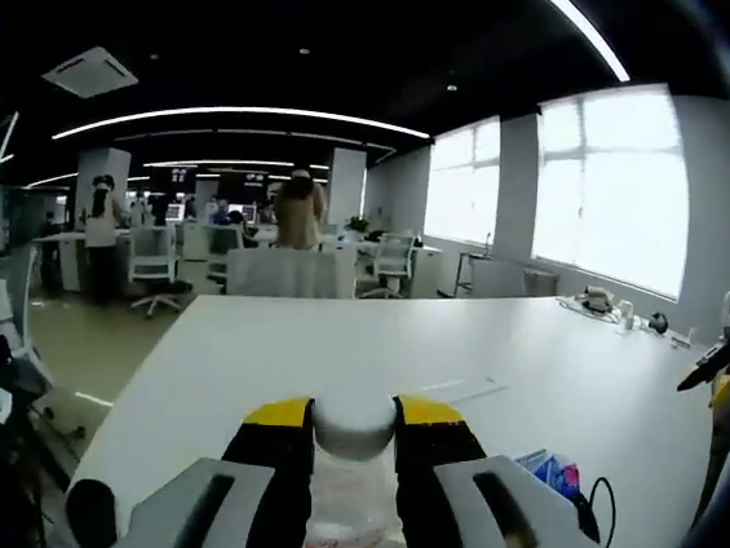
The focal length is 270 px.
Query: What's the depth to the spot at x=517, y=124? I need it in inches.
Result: about 101.5 in
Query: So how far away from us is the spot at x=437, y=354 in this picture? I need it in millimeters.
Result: about 620 mm
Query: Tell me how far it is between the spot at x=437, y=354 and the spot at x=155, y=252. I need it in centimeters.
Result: about 265.6 cm
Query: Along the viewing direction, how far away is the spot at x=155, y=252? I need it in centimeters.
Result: about 206.6 cm
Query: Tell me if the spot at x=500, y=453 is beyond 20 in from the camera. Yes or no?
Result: no
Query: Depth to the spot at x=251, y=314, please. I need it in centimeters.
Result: about 72.4 cm
